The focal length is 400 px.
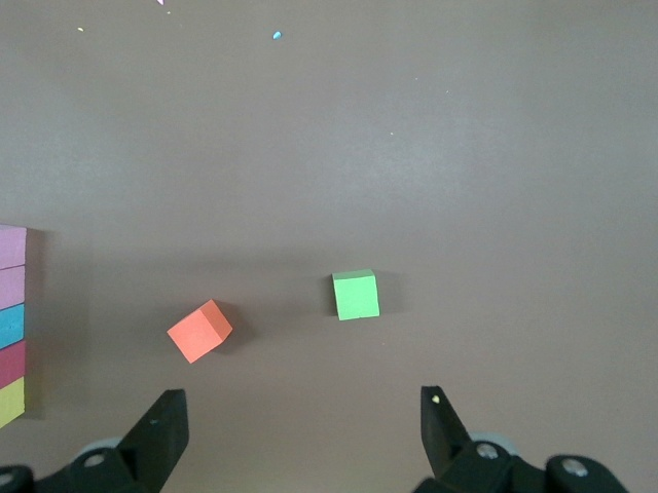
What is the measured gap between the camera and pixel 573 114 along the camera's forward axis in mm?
586

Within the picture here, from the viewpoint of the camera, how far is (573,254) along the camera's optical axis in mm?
612

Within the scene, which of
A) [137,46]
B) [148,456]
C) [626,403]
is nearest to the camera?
[148,456]

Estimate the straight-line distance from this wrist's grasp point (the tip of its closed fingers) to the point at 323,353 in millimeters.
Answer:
485

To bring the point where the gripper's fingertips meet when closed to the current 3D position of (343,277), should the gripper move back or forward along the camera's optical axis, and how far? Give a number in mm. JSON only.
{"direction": "forward", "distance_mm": 419}

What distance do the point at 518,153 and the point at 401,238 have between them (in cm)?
21.6

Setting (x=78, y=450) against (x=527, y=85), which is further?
(x=78, y=450)

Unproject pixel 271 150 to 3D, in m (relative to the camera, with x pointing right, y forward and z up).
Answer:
(-0.089, 0.598, 0.147)

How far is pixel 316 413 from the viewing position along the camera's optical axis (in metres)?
0.648

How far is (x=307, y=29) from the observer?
575 millimetres

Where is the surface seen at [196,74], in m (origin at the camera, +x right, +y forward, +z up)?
(-0.199, 0.585, 0.257)

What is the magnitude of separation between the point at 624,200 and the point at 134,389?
32.66 inches

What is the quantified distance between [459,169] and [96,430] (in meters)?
0.723

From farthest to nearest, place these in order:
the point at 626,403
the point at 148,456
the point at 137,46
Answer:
1. the point at 626,403
2. the point at 137,46
3. the point at 148,456

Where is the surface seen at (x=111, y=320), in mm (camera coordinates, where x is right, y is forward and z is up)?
(-353, 634, -117)

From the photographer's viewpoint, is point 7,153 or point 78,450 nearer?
point 7,153

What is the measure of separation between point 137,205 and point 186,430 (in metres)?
0.534

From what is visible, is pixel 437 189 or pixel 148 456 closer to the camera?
pixel 148 456

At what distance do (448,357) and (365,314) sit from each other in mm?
176

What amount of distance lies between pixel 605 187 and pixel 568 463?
2.075ft

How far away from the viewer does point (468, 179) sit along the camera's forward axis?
0.600 m

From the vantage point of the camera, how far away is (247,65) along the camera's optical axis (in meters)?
0.582

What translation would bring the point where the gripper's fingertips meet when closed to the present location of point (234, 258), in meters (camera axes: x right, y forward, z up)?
(-0.139, 0.455, 0.044)

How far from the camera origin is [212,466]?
2.171ft

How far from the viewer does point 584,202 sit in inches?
23.69

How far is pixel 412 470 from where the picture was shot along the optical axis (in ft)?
2.161

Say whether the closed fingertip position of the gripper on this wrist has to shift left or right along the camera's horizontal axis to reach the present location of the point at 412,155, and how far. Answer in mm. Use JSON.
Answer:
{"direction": "right", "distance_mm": 133}
